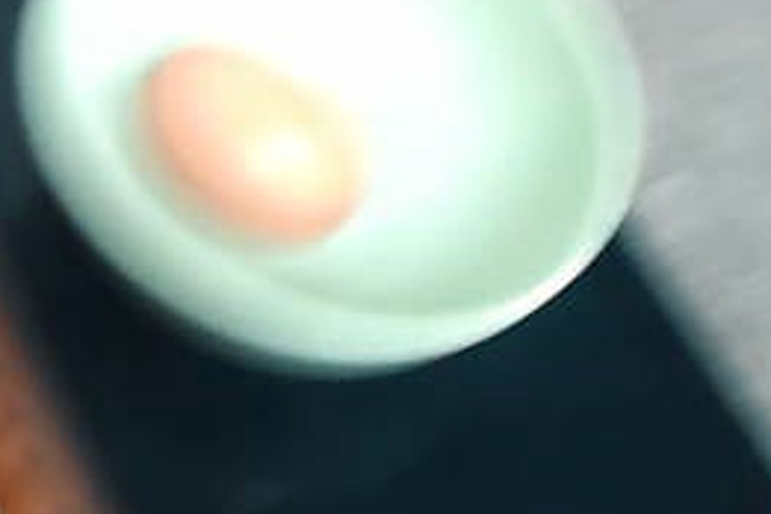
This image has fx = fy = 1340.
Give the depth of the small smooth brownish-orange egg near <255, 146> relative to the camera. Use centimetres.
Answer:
34 cm.
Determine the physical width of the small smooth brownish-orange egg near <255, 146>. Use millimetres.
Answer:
62 mm.
